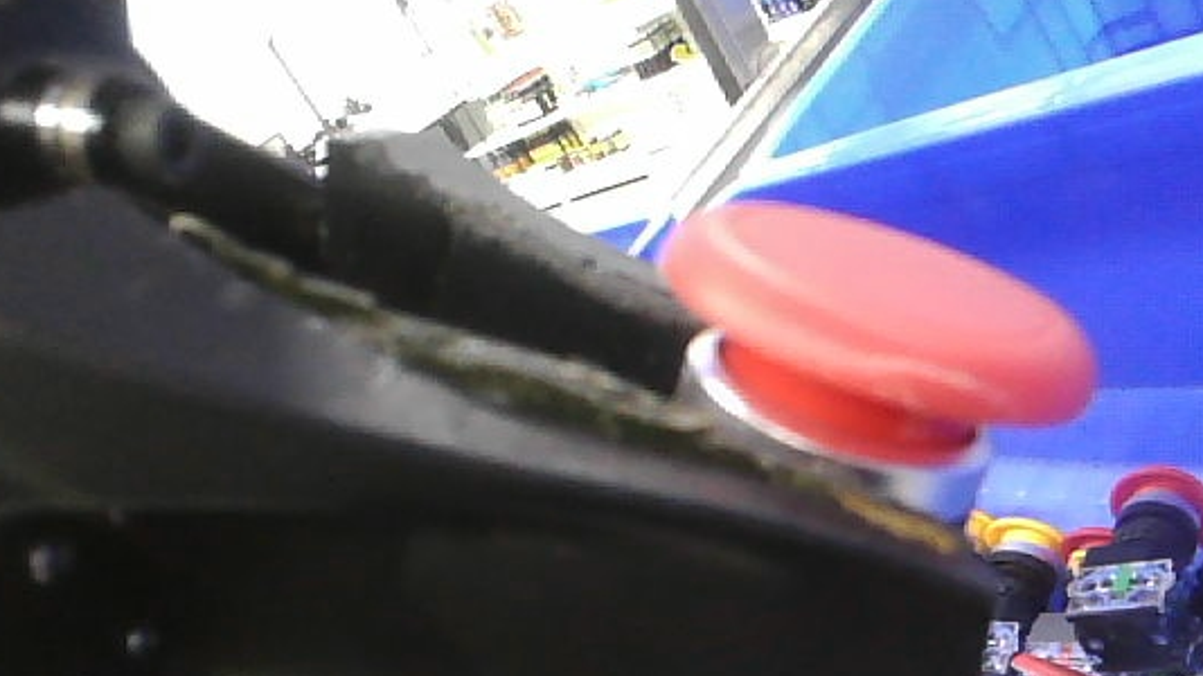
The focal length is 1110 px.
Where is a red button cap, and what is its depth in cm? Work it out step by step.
Location: (877, 341)
Edges: (664, 273), (1077, 410)
Size in the image = sqrt((1077 - 664)^2 + (410 - 273)^2) = 435 px
Real size ≈ 3.8 cm
Distance from the camera = focal length * real size / size in the image = 1110 * 3.8 / 435 = 9.7 cm
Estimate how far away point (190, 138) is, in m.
0.110
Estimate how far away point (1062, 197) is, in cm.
45.8
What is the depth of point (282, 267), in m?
0.091
